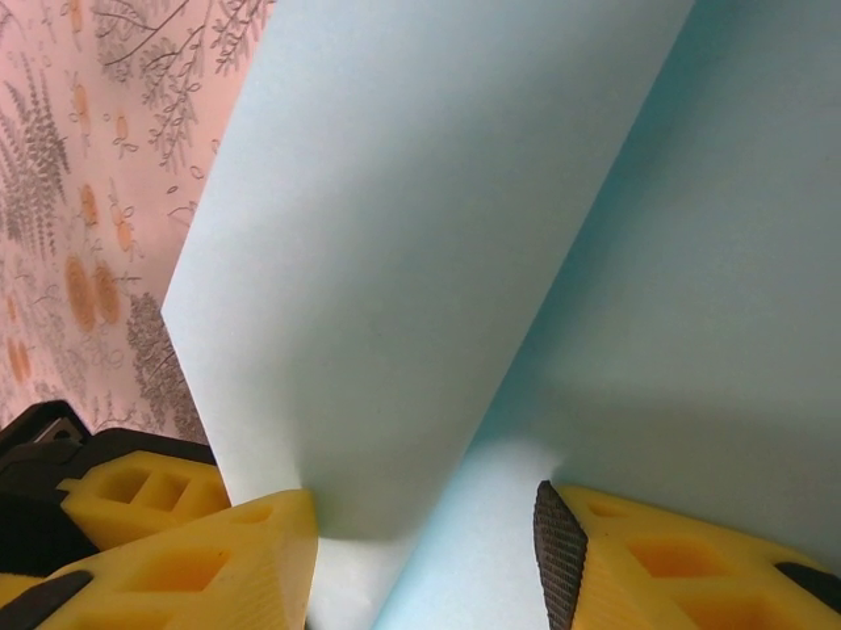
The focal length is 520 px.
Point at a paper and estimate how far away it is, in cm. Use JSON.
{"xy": [418, 150], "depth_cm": 7.8}
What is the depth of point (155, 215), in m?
0.183
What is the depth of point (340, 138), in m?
0.083
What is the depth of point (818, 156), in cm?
6.0
